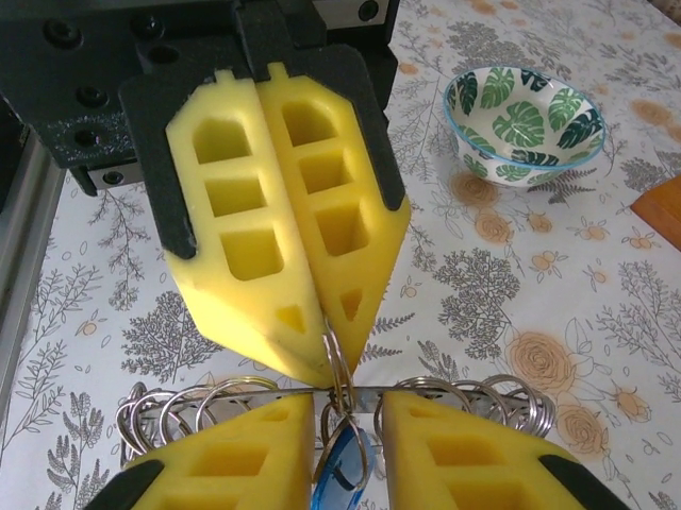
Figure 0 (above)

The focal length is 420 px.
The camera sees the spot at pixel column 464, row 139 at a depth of 29.6cm.
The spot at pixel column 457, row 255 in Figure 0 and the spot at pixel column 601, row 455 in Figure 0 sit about 14.5cm from each other.
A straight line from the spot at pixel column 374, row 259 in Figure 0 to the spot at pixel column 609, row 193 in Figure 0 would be 34.3cm long.
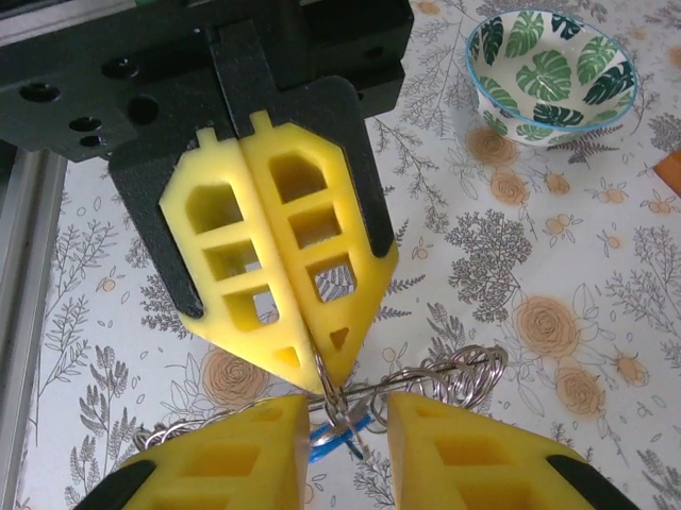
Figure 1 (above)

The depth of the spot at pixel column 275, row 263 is 9.0cm.
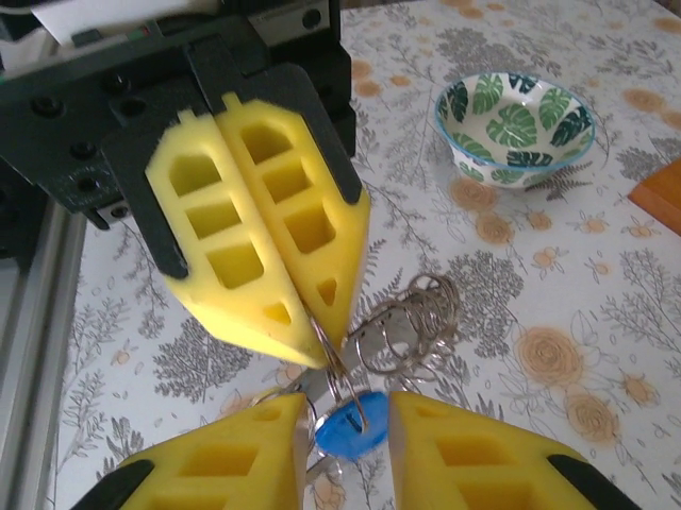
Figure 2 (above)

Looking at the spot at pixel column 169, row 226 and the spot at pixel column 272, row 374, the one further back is the spot at pixel column 272, row 374.
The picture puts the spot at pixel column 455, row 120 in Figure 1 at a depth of 33.8cm.
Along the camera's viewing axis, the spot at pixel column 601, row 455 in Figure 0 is 22.8cm out.
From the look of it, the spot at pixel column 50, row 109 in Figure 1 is 8.6cm from the camera.
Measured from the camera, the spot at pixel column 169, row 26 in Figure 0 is 9.0cm away.
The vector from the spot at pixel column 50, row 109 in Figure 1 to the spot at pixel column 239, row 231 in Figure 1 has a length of 4.7cm.
